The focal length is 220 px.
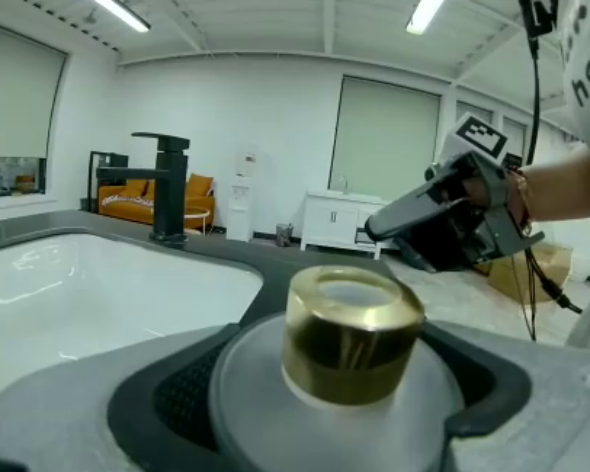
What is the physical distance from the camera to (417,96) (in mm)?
2629

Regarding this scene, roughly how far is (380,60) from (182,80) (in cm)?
304.5

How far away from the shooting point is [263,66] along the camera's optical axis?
2.736 metres

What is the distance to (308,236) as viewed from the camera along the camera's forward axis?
267.1 centimetres

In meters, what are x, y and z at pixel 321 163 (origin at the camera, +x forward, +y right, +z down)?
(2.964, 0.363, -1.023)

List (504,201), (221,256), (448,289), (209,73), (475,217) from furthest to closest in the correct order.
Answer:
1. (209,73)
2. (448,289)
3. (221,256)
4. (475,217)
5. (504,201)

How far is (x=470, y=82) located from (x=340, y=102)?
2082 mm

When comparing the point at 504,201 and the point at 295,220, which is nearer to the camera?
the point at 504,201

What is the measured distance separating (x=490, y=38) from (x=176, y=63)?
14.779ft

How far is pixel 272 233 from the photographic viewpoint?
3.233 metres

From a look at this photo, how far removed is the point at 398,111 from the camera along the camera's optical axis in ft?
8.932

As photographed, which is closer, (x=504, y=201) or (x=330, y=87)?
(x=504, y=201)

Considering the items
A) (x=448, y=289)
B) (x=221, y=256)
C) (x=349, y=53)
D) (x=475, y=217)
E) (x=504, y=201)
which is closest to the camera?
(x=504, y=201)

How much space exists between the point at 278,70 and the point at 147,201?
270.4 centimetres

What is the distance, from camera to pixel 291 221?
3.173 m

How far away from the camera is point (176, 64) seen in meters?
2.860

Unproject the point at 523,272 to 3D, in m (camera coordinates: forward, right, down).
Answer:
(1.564, 2.352, 0.447)

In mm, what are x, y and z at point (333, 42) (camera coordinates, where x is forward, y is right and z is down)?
(2349, 438, -2657)

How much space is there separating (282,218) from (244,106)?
173.5 centimetres

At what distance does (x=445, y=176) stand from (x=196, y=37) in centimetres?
384.4

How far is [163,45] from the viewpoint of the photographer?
2637 mm

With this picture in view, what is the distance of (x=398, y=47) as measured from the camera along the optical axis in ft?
6.922

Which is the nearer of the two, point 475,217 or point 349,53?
point 475,217
